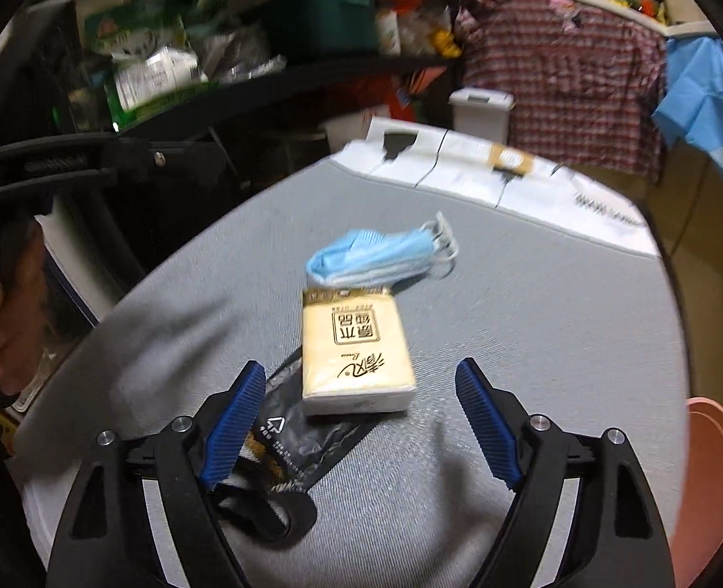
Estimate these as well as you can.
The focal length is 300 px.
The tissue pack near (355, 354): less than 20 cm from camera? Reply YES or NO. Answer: YES
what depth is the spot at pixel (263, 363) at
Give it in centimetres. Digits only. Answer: 17.5
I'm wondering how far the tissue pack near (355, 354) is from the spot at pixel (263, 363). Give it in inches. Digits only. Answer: 2.8
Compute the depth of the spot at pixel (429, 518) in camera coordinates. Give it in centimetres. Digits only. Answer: 10.6
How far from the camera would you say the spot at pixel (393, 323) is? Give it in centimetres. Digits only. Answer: 15.7
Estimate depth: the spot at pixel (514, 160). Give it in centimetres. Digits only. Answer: 31.4
